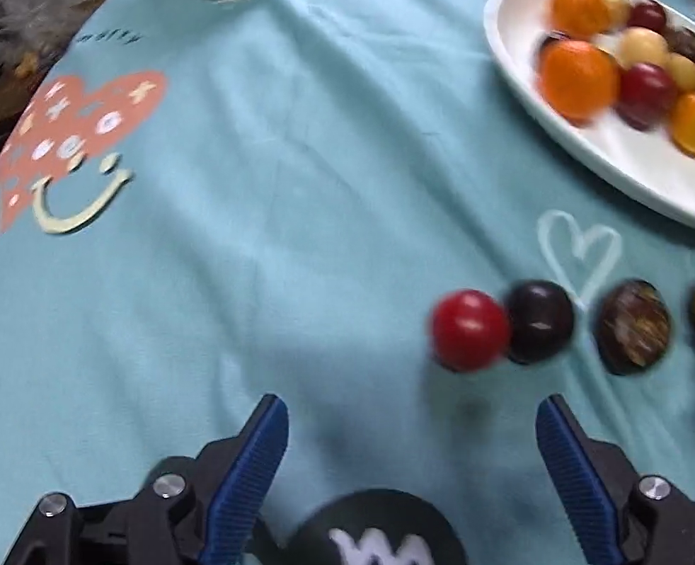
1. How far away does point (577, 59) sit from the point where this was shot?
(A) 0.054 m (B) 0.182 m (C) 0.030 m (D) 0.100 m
B
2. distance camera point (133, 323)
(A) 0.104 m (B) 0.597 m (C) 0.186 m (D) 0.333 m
C
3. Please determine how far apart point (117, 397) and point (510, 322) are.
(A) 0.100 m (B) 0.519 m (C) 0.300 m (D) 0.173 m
D
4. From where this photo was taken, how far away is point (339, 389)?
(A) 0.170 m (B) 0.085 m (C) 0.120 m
A
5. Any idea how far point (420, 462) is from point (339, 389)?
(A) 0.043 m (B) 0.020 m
A
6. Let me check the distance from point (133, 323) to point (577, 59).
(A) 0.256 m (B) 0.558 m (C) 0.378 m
A
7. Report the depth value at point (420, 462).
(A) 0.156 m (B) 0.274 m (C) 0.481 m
A
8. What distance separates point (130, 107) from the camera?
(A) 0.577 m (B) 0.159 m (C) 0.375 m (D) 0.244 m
D
